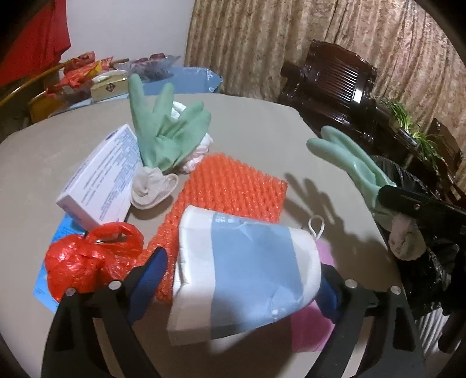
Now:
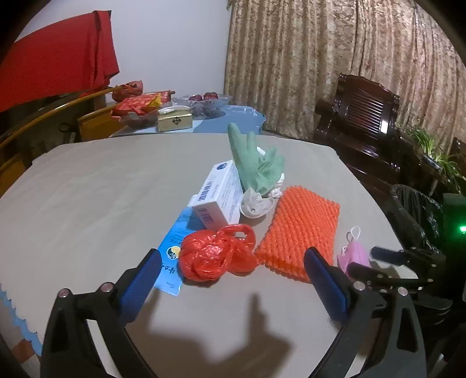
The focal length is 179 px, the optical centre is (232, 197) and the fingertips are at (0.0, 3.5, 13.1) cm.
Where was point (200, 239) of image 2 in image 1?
[54, 255]
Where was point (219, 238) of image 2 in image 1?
[76, 252]
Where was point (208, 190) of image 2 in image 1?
[76, 175]
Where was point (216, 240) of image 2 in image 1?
[73, 255]
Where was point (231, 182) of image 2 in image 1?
[116, 157]
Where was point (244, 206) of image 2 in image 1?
[132, 190]
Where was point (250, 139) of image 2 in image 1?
[162, 92]
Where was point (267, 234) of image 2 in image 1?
[155, 235]
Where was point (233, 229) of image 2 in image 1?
[105, 231]
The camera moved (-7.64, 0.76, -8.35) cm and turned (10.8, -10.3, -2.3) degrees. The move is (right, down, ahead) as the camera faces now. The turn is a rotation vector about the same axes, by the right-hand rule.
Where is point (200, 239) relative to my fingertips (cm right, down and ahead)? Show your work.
Match in image 1: (54, 255)
Lens distortion: too large to triangulate
Depth ≈ 16.8 cm
Right of the camera = (x − centre x) × depth / focal length = (200 − 232) × 16.8 / 179 = -3.0 cm
Down from the camera = (y − centre y) × depth / focal length = (239 − 197) × 16.8 / 179 = 3.9 cm
From the fingertips = (right, down, depth) − fingertips = (-3.0, 3.9, 16.8) − (0.0, 3.5, 13.1) = (-3.0, 0.4, 3.7) cm
Between the fingers? no
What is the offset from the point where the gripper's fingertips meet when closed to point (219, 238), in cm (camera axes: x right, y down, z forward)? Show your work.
Match in image 1: (76, 252)
Lens distortion: too large to triangulate
Depth ≈ 17.2 cm
Right of the camera = (x − centre x) × depth / focal length = (219 − 232) × 17.2 / 179 = -1.2 cm
Down from the camera = (y − centre y) × depth / focal length = (238 − 197) × 17.2 / 179 = 3.9 cm
From the fingertips = (right, down, depth) − fingertips = (-1.2, 3.9, 17.2) − (0.0, 3.5, 13.1) = (-1.2, 0.4, 4.1) cm
Between the fingers? no
